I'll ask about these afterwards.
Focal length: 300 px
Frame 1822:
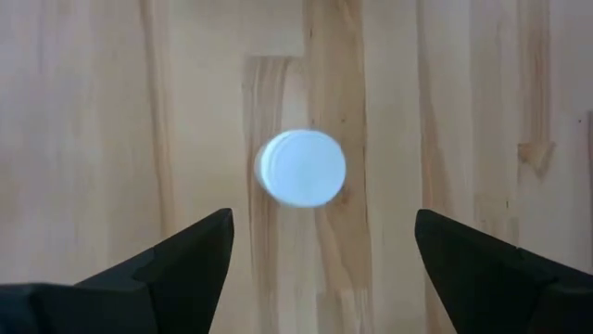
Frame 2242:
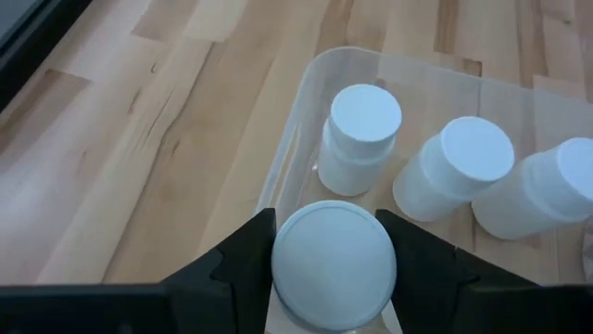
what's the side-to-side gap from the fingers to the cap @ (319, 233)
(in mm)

4 millimeters to the left

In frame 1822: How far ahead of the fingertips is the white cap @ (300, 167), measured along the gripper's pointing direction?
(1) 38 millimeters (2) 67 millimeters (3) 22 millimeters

(1)

